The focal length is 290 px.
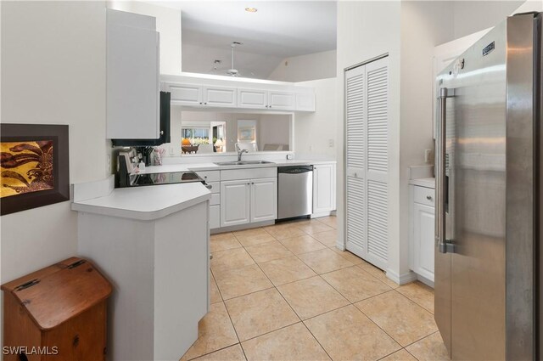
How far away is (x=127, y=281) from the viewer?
1478mm

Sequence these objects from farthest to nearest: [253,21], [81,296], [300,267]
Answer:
1. [253,21]
2. [300,267]
3. [81,296]

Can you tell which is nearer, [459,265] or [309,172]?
[459,265]

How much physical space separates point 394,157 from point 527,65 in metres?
1.58

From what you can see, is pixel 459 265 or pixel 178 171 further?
pixel 178 171

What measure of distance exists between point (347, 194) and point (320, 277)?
3.19ft

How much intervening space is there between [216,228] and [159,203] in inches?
94.5

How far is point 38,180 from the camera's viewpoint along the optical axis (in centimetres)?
140

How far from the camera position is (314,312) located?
6.93 feet

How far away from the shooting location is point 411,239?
2494 millimetres

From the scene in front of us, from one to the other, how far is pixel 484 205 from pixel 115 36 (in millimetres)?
2124

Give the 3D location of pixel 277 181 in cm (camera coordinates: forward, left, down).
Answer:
(431, -9, 1)

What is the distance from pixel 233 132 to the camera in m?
4.80

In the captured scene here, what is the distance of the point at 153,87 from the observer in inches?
75.3

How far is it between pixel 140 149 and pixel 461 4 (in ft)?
12.0

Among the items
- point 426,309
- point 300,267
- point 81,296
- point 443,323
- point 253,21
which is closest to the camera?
point 81,296

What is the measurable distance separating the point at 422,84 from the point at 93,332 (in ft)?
9.24

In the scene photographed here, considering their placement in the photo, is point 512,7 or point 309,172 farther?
point 309,172

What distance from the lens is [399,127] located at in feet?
7.87

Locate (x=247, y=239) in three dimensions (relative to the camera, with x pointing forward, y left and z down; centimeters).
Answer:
(376, 31, 75)

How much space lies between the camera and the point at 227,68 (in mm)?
6402

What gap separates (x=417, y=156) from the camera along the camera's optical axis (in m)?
2.50

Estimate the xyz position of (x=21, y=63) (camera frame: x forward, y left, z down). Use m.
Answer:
(1.28, 1.09, -0.51)
